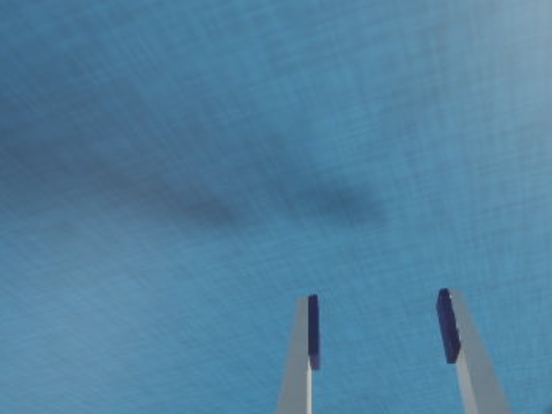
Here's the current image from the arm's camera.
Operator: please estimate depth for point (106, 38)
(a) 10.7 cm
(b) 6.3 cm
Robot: a
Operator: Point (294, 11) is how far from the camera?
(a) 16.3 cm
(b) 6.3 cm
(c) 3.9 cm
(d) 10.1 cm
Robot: d
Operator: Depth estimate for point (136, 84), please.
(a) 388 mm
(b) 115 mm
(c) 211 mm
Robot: b
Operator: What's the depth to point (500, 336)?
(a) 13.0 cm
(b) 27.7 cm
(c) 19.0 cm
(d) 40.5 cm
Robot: c
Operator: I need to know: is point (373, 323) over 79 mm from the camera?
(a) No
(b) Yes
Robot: b
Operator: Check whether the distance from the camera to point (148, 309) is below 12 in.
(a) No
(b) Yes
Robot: b
